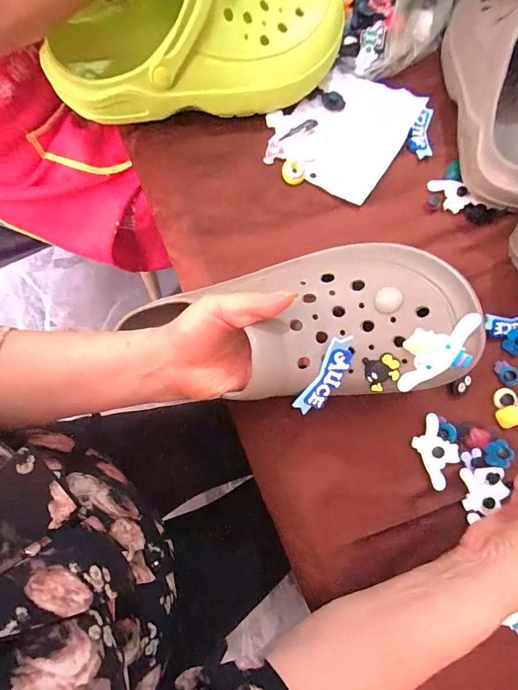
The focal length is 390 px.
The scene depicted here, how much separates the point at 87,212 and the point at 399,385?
45.0cm

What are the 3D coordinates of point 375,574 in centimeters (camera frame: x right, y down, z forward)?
(9.6, 19.1, 29.0)

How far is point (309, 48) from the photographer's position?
43.0 cm

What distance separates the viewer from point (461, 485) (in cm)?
32.4

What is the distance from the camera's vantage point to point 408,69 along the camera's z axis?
48.9 centimetres

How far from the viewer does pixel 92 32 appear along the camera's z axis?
0.443m

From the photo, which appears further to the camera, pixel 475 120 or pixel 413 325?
pixel 475 120

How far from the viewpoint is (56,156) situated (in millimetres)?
503

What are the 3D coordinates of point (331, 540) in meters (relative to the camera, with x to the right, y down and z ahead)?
(0.062, 0.169, 0.306)

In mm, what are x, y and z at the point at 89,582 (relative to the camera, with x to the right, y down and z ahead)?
(-102, 145, 208)

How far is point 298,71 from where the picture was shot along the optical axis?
1.413 feet

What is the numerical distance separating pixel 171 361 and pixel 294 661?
238mm

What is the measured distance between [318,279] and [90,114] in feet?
0.983

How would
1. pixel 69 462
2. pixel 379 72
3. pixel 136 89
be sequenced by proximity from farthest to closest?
pixel 379 72 → pixel 136 89 → pixel 69 462

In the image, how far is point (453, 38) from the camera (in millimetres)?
476

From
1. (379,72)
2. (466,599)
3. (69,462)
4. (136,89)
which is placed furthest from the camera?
(379,72)

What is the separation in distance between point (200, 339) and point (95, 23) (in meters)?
0.360

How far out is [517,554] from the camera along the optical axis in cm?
23.5

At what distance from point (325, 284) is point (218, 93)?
251 mm

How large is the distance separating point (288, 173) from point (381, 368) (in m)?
0.247

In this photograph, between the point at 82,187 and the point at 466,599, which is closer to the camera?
the point at 466,599

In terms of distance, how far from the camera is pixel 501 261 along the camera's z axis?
1.337ft
